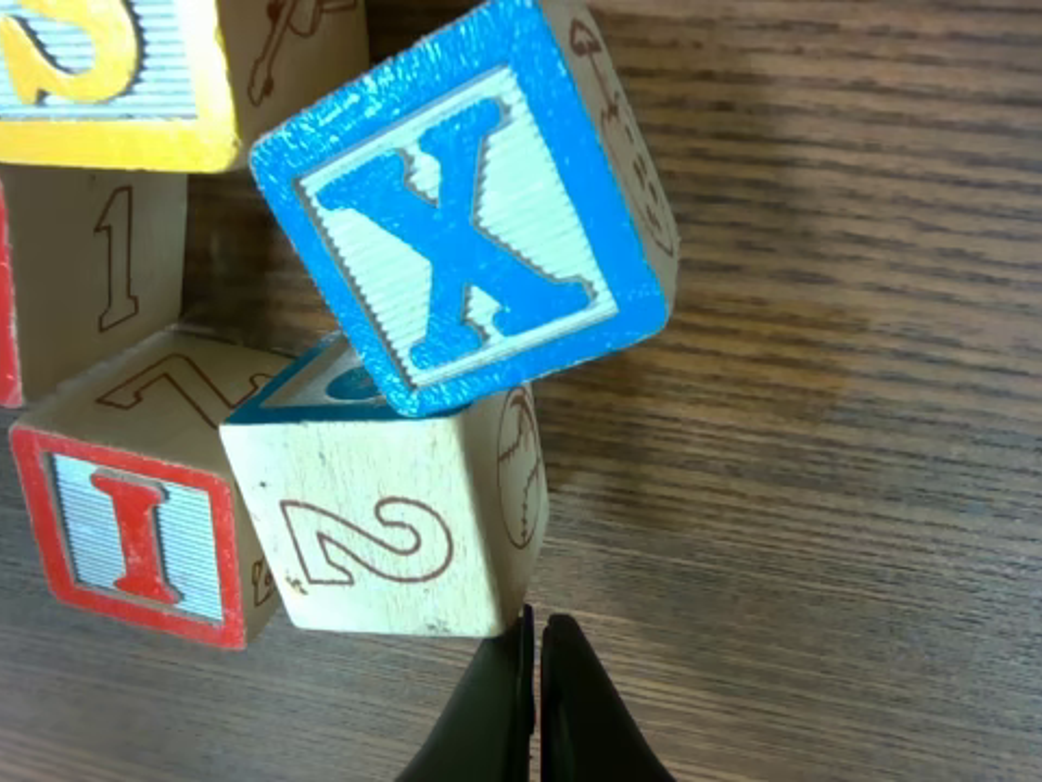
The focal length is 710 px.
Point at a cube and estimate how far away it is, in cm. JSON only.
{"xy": [463, 192], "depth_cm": 5.9}
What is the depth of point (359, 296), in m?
0.065
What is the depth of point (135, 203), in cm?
8.7
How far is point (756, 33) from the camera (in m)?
0.076
